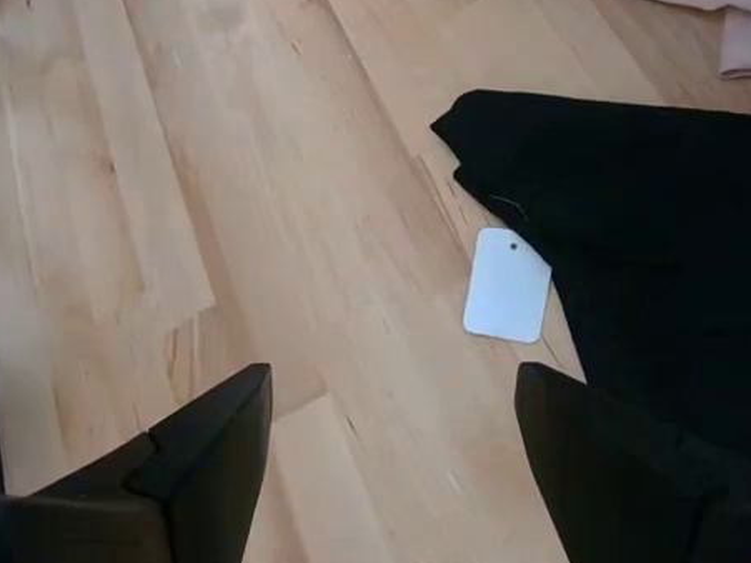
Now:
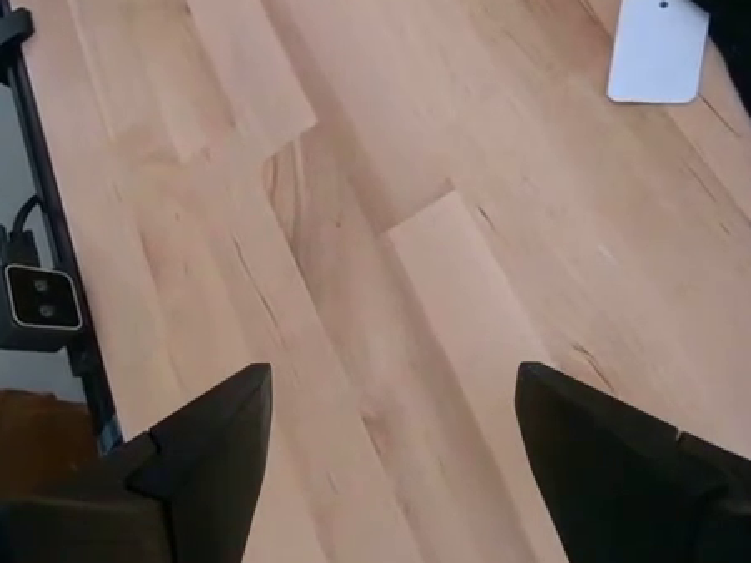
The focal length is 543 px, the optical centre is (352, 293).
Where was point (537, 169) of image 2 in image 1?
[399, 385]
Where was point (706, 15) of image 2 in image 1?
[548, 266]
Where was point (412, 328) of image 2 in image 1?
[281, 527]
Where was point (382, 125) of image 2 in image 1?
[270, 317]
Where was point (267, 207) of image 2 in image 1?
[165, 380]
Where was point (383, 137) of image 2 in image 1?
[271, 329]
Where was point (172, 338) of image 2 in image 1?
hidden
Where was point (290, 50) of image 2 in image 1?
[197, 226]
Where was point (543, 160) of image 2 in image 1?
[406, 378]
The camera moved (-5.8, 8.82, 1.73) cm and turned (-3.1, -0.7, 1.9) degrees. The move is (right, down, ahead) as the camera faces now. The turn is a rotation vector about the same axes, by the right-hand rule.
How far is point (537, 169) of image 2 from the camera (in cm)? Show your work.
Match in image 1: (399, 385)
Lens distortion: small
Corrected for the turn = (399, 385) rotated by (3.1, 0.7, -1.9) degrees = (408, 353)
Shift in y = 353 − 169 = 184 px
Pixels from centre = 353 − 293 = 60 px
Depth = (focal length × move down − pixels from centre × move ahead) / shift = (543 × 8.82 − 60 × 1.73) / 184 = (4789.26 − 103.8) / 184 = 4685.46 / 184 = 25.5 cm
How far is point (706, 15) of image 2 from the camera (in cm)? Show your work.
Match in image 1: (548, 266)
Lens distortion: small
Corrected for the turn = (548, 266) rotated by (3.1, 0.7, -1.9) degrees = (555, 230)
Shift in y = 230 − 15 = 215 px
Pixels from centre = 230 − 293 = -63 px
Depth = (focal length × move down − pixels from centre × move ahead) / shift = (543 × 8.82 − (-63) × 1.73) / 215 = (4789.26 − (-108.99)) / 215 = 4898.25 / 215 = 22.8 cm
